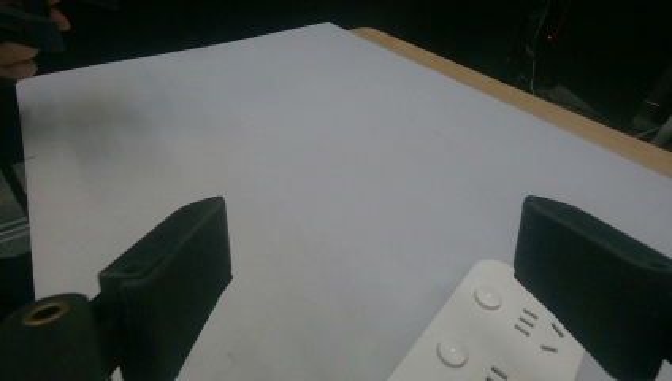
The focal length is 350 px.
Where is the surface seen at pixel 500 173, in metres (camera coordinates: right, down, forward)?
(0.161, -0.016, 0.336)

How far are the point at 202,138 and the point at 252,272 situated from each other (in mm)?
187

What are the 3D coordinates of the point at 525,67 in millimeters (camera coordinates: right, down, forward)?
(1128, -728, 2033)

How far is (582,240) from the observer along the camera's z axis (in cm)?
7.4

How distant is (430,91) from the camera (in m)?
0.473

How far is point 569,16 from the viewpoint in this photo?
5.945 feet

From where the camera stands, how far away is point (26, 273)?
1.080 feet

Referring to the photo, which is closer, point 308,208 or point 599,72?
point 308,208

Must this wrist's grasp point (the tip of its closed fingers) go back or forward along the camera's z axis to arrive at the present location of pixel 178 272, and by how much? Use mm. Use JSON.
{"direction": "back", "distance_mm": 45}

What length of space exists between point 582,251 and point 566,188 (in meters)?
0.298

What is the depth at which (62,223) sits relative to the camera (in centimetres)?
26.9

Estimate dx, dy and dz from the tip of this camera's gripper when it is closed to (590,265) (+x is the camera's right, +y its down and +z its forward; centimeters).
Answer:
(4.5, 1.0, -4.0)

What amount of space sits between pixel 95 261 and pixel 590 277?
284 mm

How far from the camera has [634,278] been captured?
0.064m

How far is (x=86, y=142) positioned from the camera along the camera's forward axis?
0.354 metres

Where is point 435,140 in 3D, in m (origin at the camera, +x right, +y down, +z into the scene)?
(0.109, -0.054, 0.379)

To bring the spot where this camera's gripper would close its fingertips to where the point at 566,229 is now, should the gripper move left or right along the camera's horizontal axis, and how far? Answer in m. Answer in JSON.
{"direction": "right", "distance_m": 0.044}

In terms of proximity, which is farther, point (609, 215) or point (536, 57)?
point (536, 57)

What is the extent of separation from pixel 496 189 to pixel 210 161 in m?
0.274

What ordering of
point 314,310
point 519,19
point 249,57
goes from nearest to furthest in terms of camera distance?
point 314,310 < point 249,57 < point 519,19

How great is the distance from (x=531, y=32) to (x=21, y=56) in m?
2.273

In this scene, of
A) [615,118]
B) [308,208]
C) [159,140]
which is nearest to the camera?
[308,208]

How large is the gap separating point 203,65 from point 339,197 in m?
0.348

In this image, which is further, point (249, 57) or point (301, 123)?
point (249, 57)

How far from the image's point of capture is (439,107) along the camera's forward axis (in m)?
0.436

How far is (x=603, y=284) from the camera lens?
0.070 metres

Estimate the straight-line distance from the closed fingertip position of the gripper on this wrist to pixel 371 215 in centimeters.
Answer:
17.7
